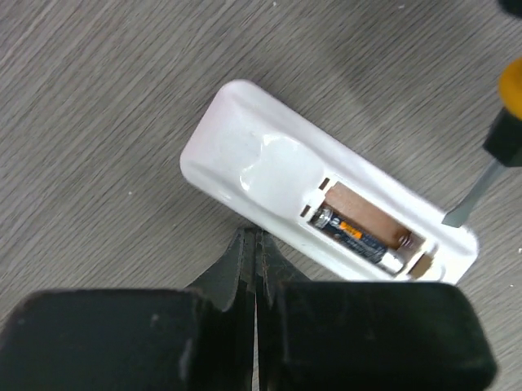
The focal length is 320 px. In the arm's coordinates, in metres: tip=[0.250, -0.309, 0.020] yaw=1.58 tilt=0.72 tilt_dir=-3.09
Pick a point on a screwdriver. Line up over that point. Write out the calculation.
Screwdriver: at (502, 142)
Spot straight below the gripper: (255, 233)
Offset right in the picture ≈ 0.055 m
Offset up in the picture ≈ 0.042 m
Picture right, in the arm's axes = (cos(yaw), sin(yaw)) = (cos(1.58), sin(1.58)) = (-0.009, 1.000)
Picture up, in the arm's axes = (-sin(yaw), cos(yaw)) = (-1.000, -0.009)
Move = offset right × picture right + offset up × picture up = 0.055 × (-0.009, 1.000) + 0.042 × (-1.000, -0.009) = (-0.042, 0.055) m
Goal = tip + move = (0.250, -0.309) + (-0.042, 0.055) = (0.208, -0.254) m
Length of the move = √((-0.042)² + 0.055²) = 0.069 m
Lined up before the move (within 0.02 m)? 0.069 ≥ 0.02, so no
